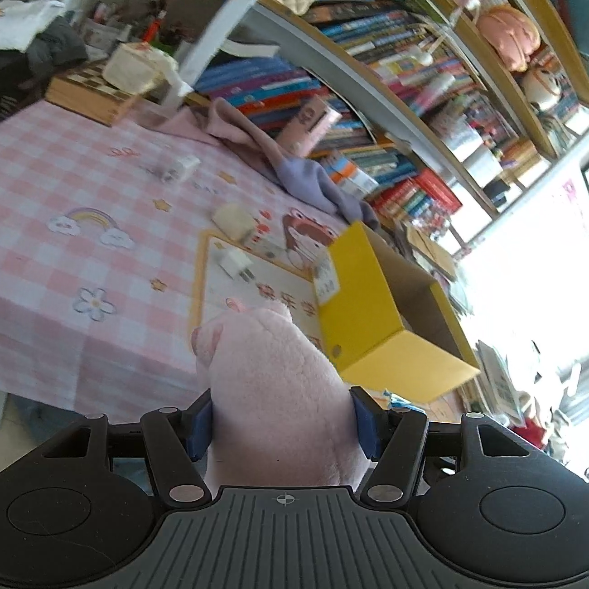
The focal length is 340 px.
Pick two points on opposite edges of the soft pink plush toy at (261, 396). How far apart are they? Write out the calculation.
True span ~ 5.1 cm
Edges: (212, 401), (347, 388)
Span in the image = sqrt((347 - 212)**2 + (401 - 388)**2) = 136 px
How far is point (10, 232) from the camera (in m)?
0.24
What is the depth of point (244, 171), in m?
0.63
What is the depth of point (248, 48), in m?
0.56
